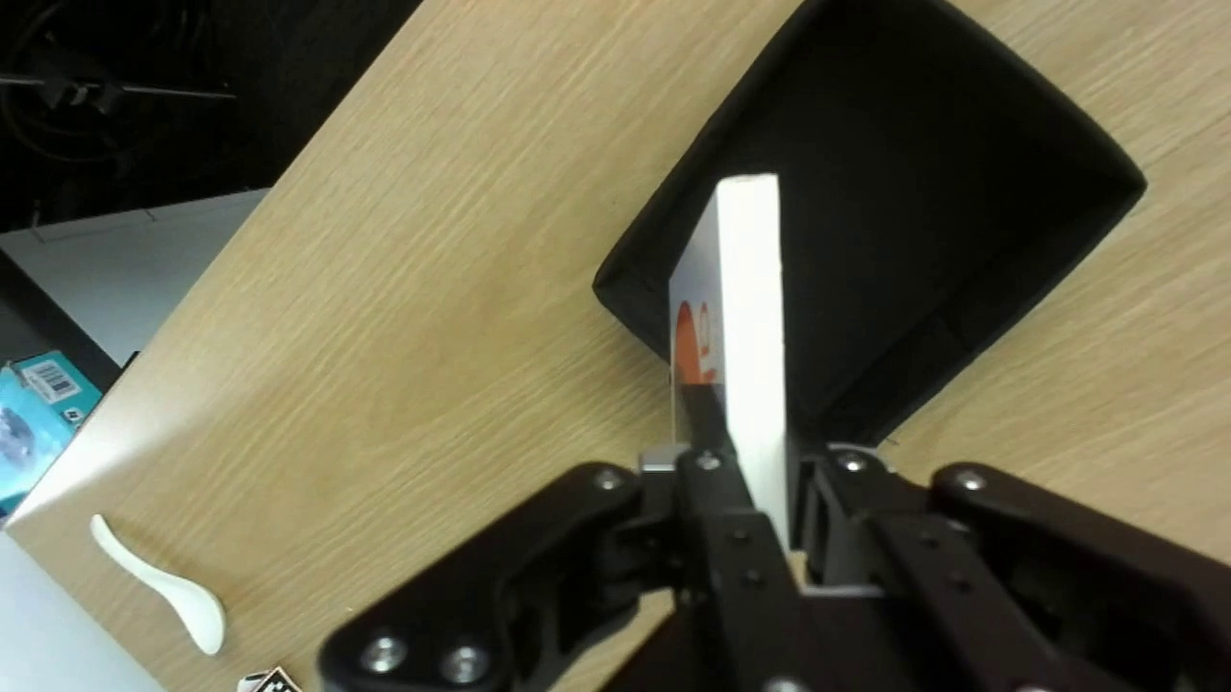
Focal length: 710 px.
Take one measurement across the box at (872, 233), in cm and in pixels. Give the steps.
True span ~ 14.5 cm
Opposite edges: (720, 109), (998, 336)
Span in pixels = sqrt((998 - 720)**2 + (336 - 109)**2) = 359 px
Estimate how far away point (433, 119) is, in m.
0.370
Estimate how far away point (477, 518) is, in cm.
45.2
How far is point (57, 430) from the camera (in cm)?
66.7
